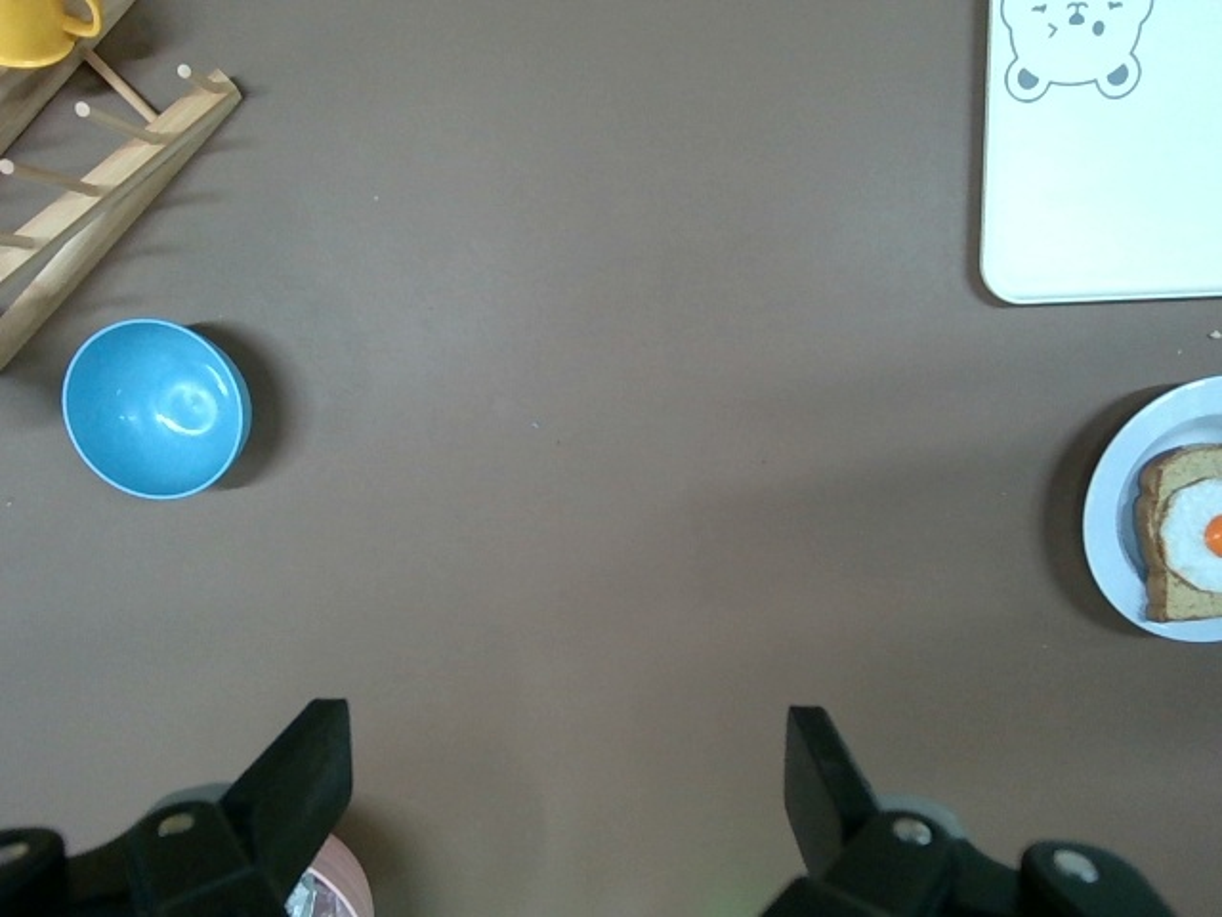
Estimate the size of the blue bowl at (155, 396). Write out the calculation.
True size ≈ 13.2 cm
Edge pixels: (103, 476), (205, 340)
Apparent size = sqrt((205 - 103)^2 + (476 - 340)^2) = 170 px
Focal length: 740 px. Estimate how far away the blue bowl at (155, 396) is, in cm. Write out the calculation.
Depth = focal length * true size / apparent size = 740 * 13.2 / 170 = 57.5 cm
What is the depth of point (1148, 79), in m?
0.565
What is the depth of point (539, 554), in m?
0.621
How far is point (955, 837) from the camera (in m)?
0.105
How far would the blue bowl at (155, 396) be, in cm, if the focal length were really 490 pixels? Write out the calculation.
Depth = focal length * true size / apparent size = 490 * 13.2 / 170 = 38.0 cm
